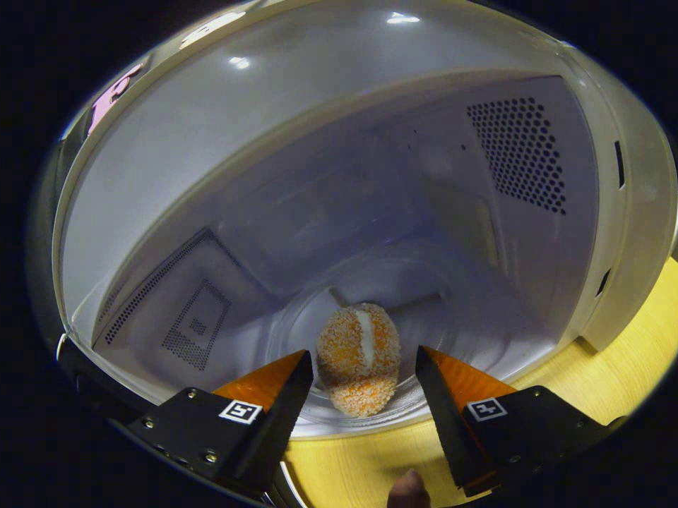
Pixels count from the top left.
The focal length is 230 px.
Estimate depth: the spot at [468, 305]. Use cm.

16.3cm

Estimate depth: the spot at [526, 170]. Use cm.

7.2cm

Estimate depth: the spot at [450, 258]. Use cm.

21.3cm

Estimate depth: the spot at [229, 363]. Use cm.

19.0cm

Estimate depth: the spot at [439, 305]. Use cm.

18.0cm

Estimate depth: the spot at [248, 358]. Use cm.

21.0cm

